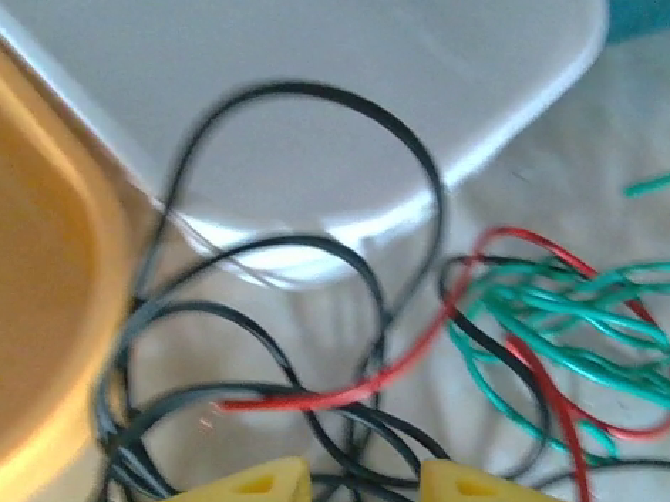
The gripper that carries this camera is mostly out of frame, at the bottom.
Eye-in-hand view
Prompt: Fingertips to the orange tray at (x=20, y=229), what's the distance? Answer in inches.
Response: 6.0

